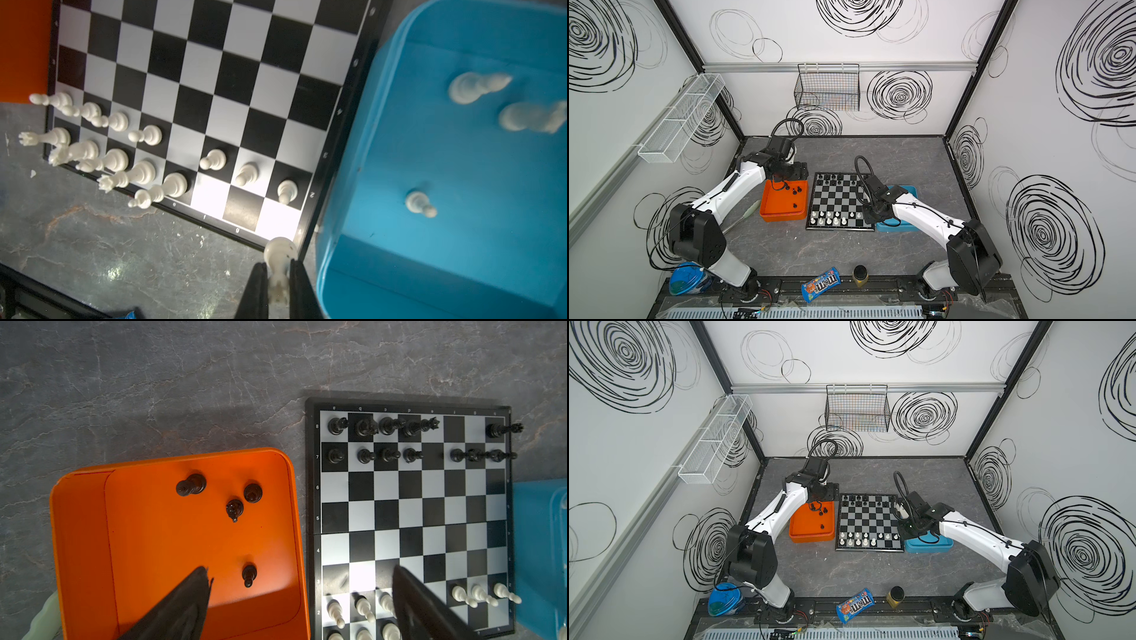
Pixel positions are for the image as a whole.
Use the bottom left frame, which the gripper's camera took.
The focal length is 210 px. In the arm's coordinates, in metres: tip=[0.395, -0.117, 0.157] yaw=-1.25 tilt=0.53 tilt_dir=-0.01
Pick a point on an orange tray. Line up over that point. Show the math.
Orange tray: pixel (148, 541)
Where the gripper would land: (275, 508)
Offset right in the picture ≈ -0.129 m
Offset up in the picture ≈ -0.027 m
Picture right, in the arm's axes = (cos(yaw), sin(yaw)) = (cos(-1.25), sin(-1.25)) = (0.315, -0.949)
Picture up, in the arm's axes = (-sin(yaw), cos(yaw)) = (0.949, 0.315)
Move = offset right × picture right + offset up × picture up = -0.129 × (0.315, -0.949) + (-0.027) × (0.949, 0.315) = (-0.066, 0.114) m
Target = tip + move = (0.395, -0.117) + (-0.066, 0.114) = (0.329, -0.003) m
Distance to move = √((-0.066)² + 0.114²) = 0.132 m
Lined up before the move (within 0.02 m)? 0.132 ≥ 0.02, so no
